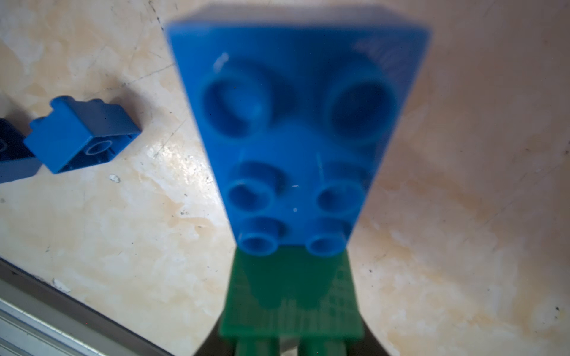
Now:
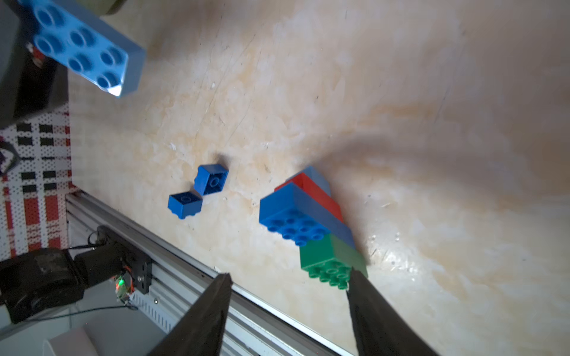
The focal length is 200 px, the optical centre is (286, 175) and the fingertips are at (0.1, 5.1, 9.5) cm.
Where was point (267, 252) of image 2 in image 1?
[187, 289]
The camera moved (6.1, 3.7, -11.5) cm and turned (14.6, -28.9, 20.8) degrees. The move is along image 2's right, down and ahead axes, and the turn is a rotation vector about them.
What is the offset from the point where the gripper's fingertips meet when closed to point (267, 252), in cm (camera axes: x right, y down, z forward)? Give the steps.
In image 1: (187, 289)
Lens distortion: small
With the camera's turn undone = (187, 289) rotated by (-14.6, 28.9, -20.8) degrees = (347, 373)
Disparity in y = 373 - 252 = 121 px
Pixels from centre = 373 - 175 = 198 px
Depth = (focal length * move down - pixels from centre * move ahead) / disparity = (200 * 3.7 - 198 * (-11.5)) / 121 = (740 - (-2277)) / 121 = 3017 / 121 = 24.9 cm
Right of the camera ~ -2.4 cm
Down from the camera ~ 9.1 cm
From the fingertips = (right, down, depth) - fingertips = (-2.4, 9.1, 24.9) - (0.1, 5.1, 9.5) = (-2.5, 4.0, 15.4) cm
Would the fingertips close on that exact spot? no
